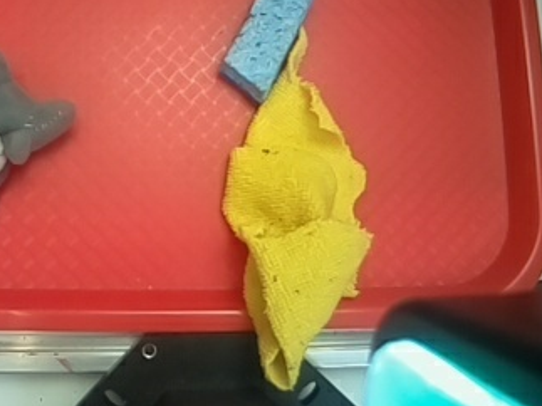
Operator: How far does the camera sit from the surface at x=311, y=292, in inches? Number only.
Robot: 9.6
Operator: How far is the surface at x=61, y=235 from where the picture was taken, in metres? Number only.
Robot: 0.272
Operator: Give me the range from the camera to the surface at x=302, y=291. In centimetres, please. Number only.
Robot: 24.3
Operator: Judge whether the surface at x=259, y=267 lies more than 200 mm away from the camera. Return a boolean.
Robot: true
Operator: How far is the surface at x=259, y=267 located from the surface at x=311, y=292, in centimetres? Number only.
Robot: 2.4
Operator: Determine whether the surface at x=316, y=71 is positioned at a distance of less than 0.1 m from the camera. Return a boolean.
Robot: false
